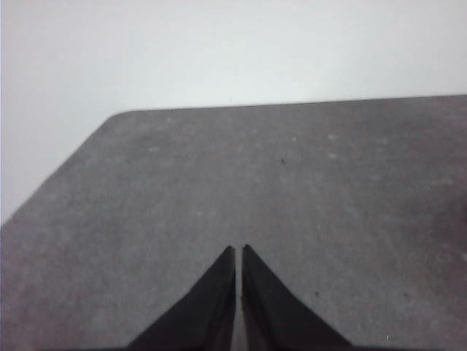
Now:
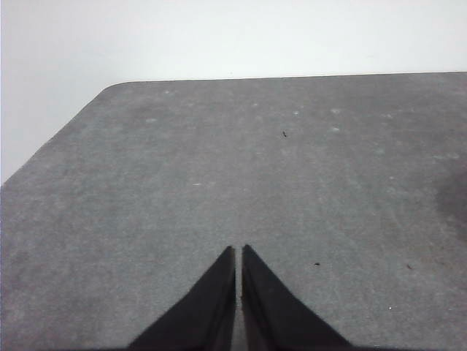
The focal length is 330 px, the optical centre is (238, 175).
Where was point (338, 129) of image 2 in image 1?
[335, 156]
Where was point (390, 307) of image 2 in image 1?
[388, 336]
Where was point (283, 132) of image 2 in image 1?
[282, 159]
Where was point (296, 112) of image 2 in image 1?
[294, 139]
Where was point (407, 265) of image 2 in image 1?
[404, 293]
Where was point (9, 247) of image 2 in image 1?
[17, 280]
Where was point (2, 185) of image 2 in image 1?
[10, 217]
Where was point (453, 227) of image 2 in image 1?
[448, 254]
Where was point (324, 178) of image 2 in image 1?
[322, 205]
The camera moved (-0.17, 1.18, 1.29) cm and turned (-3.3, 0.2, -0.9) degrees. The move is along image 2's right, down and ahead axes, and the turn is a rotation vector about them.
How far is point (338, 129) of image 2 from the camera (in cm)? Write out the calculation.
Match in image 1: (335, 156)
Lens distortion: small
Without the rotation = (335, 156) rotated by (3.3, -0.2, 0.9) degrees = (335, 138)
Shift in y = 138 - 129 = 9 px, too small to triangulate
Depth by eye ≈ 48.7 cm
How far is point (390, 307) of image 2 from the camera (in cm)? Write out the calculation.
Match in image 1: (388, 336)
Lens distortion: small
Without the rotation = (388, 336) rotated by (3.3, -0.2, 0.9) degrees = (380, 315)
Shift in x = 380 - 390 = -10 px
Pixels from centre = 380 - 238 = 142 px
Depth = (focal length * move right - pixels from centre * move ahead) / shift = (330 * (-0.17) - 142 * 1.29) / (-10) = (-56.1 - 183.18) / (-10) = -239.28 / (-10) = 23.9 cm
